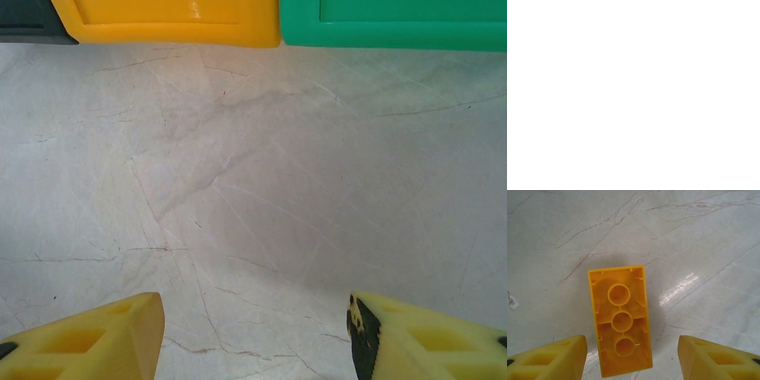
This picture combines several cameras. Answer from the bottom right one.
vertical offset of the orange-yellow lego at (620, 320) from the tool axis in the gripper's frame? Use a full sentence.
Looking through the wrist camera, the vertical separation between the gripper's forward line and the orange-yellow lego at (620, 320) is 0.9 centimetres up.
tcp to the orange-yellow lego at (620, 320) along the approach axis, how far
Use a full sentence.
To be level with the orange-yellow lego at (620, 320), the gripper must still advance 1.0 centimetres.
